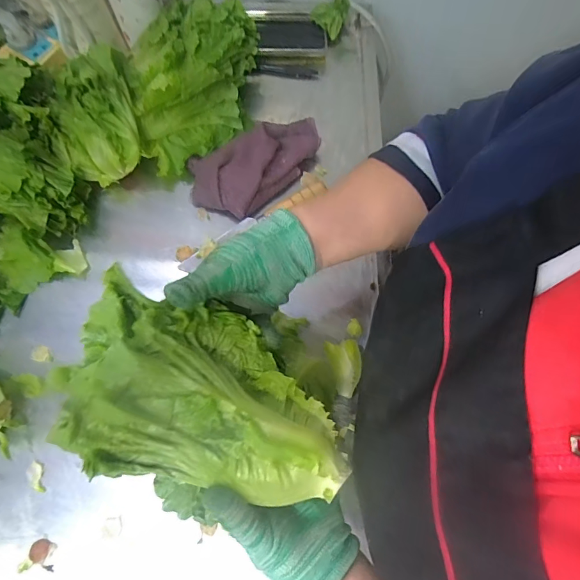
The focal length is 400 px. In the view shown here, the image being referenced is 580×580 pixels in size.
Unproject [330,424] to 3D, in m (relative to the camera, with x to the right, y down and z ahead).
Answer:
(0.030, 0.097, 0.285)

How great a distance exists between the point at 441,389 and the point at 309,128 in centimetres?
42.9

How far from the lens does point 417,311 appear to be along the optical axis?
270 millimetres

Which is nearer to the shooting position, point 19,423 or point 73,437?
point 73,437

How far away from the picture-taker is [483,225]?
0.227 meters

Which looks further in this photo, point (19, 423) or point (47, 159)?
point (47, 159)

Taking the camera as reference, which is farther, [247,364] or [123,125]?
[123,125]

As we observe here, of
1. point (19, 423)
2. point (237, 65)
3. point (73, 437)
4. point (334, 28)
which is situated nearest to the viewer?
point (73, 437)

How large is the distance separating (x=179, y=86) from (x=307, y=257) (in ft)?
1.056

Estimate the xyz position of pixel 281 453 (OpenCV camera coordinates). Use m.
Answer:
(-0.006, 0.103, 0.249)

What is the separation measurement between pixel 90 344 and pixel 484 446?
0.249 meters

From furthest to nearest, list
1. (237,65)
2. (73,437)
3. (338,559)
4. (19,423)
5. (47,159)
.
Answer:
(237,65)
(47,159)
(19,423)
(338,559)
(73,437)

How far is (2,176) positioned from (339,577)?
525mm

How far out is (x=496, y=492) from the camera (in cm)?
18.6

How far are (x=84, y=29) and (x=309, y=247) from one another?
1.478ft

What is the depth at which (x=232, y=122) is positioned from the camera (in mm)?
545

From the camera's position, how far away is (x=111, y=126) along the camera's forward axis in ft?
1.585

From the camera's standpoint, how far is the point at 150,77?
0.507m

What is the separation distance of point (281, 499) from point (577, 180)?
25.0 cm

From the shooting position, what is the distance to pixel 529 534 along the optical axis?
0.561ft

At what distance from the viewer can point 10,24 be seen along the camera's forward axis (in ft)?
1.796

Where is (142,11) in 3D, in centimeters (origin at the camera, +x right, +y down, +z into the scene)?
(-19.6, -37.0, 53.7)

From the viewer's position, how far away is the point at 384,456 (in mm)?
263
